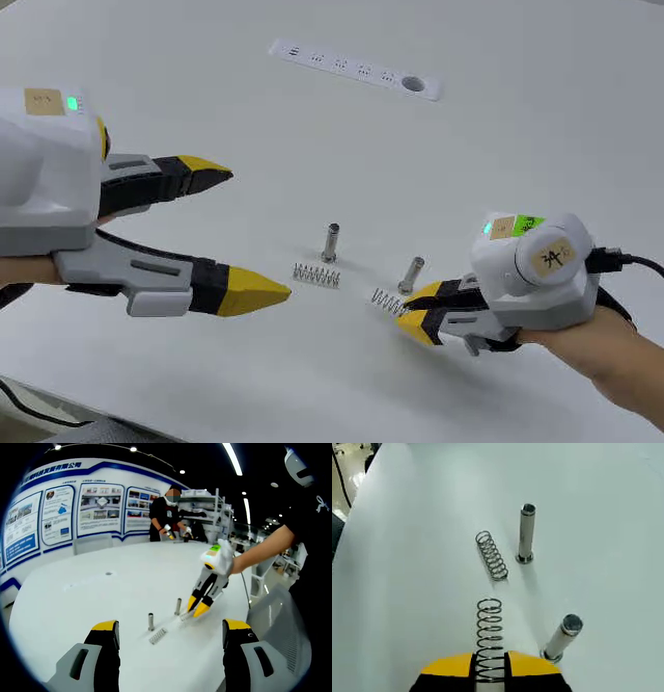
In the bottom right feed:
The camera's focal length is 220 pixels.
The photo places the surface at column 492, row 494 at a depth of 0.28 meters.
As for the surface at column 452, row 572 and the surface at column 524, row 522, the farther away is the surface at column 452, row 572.
The direct distance between the surface at column 524, row 522 and the surface at column 407, row 690 works out to 0.16 meters.
